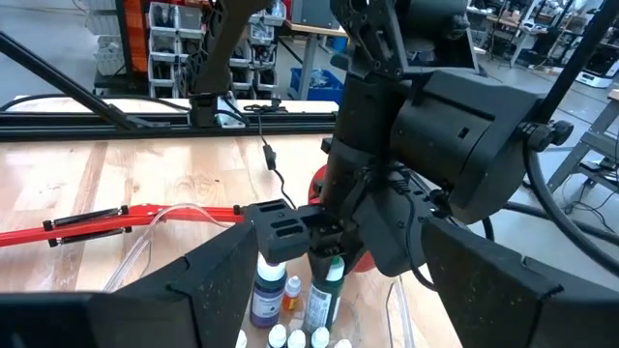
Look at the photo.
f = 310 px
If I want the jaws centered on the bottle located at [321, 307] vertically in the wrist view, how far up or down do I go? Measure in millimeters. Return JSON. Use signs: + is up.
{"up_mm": -178}
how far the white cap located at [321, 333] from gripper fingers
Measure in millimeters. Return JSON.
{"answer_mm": 255}
